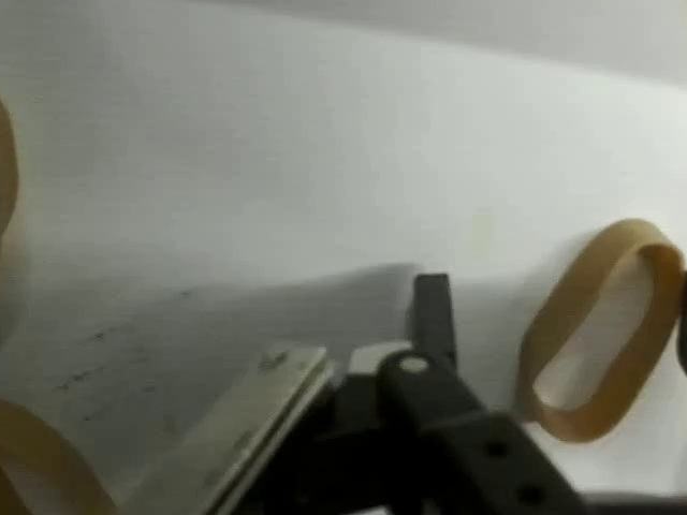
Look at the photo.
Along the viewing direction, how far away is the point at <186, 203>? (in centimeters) 16.7
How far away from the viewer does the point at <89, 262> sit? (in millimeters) 173
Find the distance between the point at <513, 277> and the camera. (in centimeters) 16.8
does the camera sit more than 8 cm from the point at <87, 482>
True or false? True
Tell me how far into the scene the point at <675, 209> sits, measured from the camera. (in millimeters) 159
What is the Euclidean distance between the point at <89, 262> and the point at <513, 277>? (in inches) 3.5
